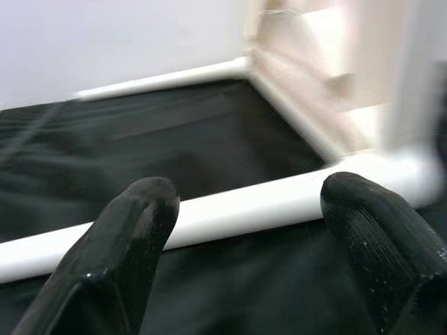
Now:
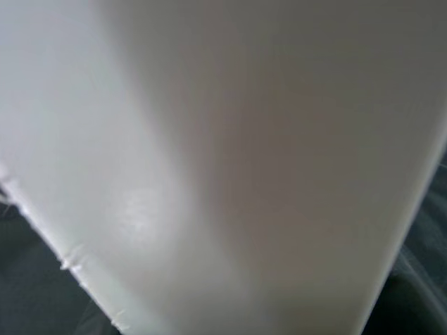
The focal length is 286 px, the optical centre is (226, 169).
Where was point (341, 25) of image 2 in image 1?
out of view
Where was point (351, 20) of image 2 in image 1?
out of view
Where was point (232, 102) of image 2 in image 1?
out of view
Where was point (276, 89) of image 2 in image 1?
out of view
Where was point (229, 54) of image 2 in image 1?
out of view
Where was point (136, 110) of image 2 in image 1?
out of view
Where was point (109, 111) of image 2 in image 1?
out of view
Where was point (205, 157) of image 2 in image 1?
out of view
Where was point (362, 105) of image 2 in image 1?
out of view
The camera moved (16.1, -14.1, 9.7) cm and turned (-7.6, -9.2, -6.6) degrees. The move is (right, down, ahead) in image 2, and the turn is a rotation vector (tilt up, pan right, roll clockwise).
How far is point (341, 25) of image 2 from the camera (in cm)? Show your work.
Match in image 1: out of view, so can't triangulate
Depth ≈ 6.3 cm
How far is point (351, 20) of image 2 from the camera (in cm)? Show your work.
Match in image 1: out of view, so can't triangulate
Depth ≈ 6.3 cm
